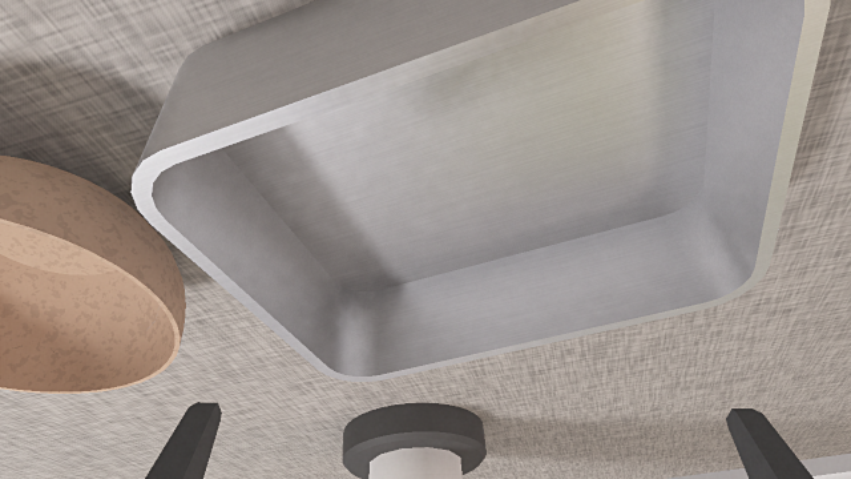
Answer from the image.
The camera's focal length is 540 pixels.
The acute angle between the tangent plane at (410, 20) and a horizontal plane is 90°.
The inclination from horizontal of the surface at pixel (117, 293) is 40°.
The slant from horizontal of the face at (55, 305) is 45°.
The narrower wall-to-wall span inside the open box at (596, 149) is 0.109 meters.
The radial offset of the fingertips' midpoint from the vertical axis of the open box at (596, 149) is 0.010 meters.
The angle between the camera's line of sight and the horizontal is 40°.
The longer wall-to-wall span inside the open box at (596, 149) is 0.138 meters.
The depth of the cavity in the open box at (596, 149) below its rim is 0.037 meters.
